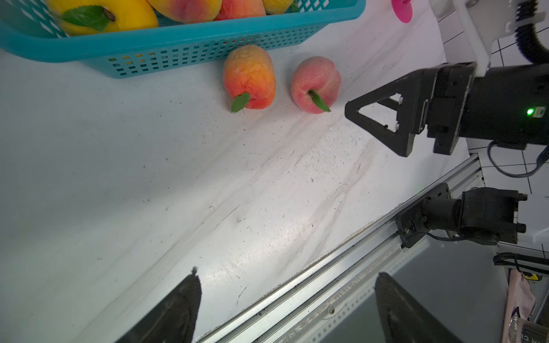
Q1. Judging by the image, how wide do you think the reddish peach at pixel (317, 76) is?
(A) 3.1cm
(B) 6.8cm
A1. B

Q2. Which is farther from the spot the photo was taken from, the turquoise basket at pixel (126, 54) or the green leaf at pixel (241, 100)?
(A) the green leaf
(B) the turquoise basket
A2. A

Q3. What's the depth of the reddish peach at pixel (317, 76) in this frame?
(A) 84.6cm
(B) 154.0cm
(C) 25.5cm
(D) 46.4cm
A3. C

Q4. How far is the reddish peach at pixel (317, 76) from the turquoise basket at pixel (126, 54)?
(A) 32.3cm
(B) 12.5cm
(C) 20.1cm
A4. C

